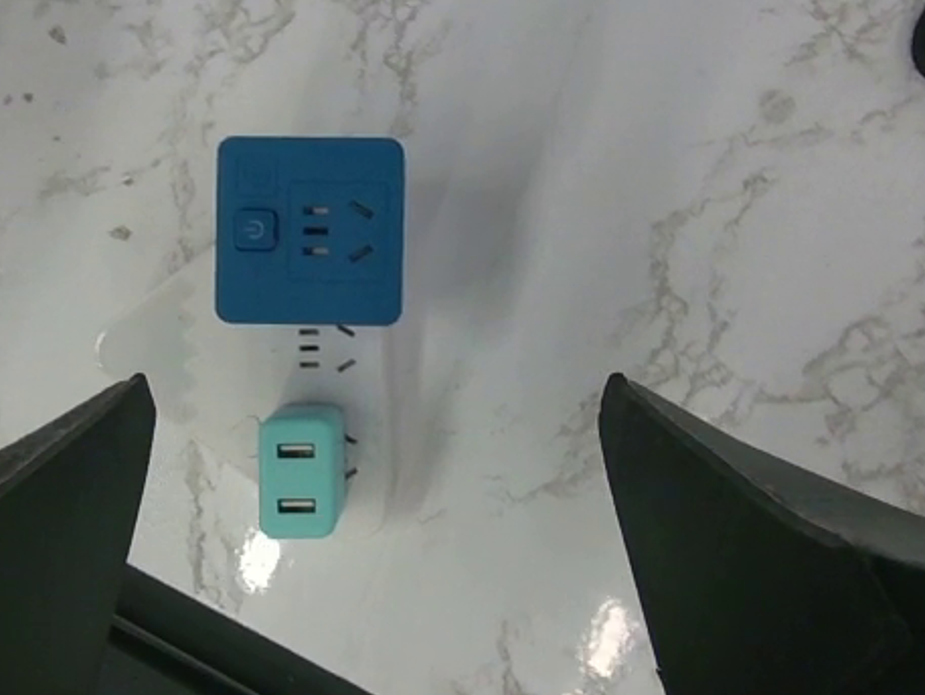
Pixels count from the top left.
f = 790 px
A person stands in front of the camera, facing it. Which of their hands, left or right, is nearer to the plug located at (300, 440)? Right
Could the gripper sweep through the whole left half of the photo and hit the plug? Yes
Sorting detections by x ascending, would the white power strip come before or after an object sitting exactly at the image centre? Before
